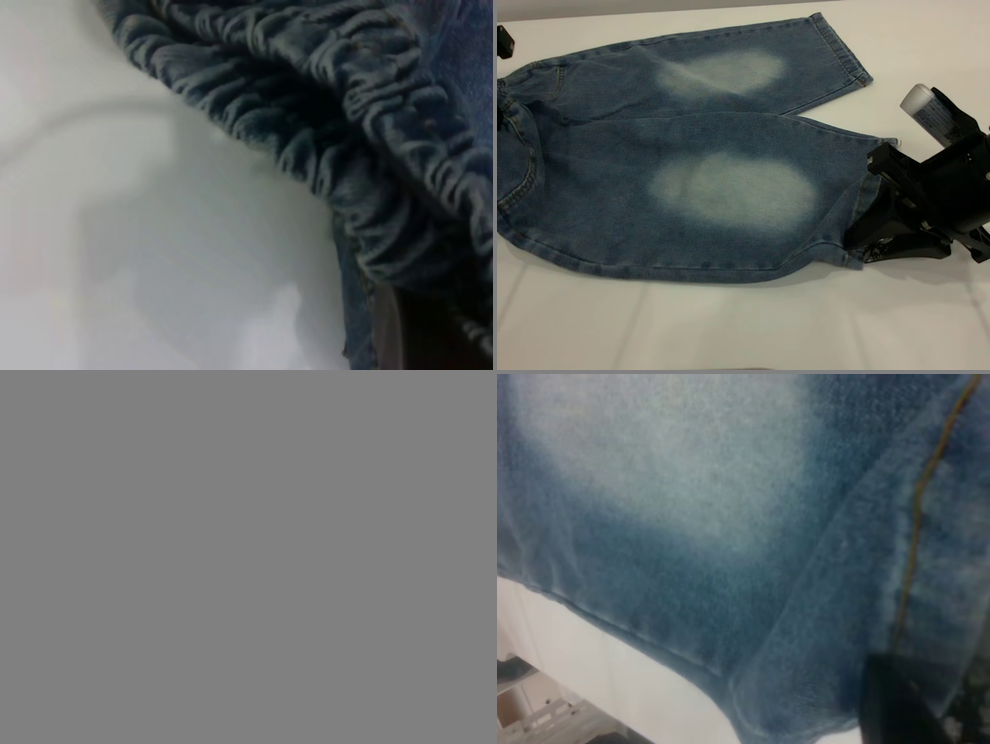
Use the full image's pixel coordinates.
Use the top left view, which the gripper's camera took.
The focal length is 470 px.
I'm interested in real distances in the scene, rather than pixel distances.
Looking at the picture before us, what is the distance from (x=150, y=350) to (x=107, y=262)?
0.035 meters

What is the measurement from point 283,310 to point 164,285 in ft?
0.146

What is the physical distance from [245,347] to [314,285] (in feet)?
0.111

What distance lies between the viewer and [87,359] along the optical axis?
0.163 metres

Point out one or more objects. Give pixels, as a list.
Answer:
- waistband [339, 131]

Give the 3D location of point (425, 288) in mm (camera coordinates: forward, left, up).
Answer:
(107, -39, -22)

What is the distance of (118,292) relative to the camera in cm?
16.3

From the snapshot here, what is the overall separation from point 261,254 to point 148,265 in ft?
0.131

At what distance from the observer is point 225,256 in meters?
0.169

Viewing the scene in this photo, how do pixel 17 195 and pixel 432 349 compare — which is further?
pixel 17 195

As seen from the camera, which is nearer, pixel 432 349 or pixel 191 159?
pixel 432 349

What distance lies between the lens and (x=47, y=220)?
0.157 m

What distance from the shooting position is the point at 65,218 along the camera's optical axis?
0.158 meters

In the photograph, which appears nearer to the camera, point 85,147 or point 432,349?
point 432,349

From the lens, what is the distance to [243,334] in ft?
0.564

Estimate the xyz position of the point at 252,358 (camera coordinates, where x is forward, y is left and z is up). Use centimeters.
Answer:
(17.3, 0.0, -6.1)

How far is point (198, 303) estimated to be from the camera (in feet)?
0.554

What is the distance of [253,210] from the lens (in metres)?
0.168
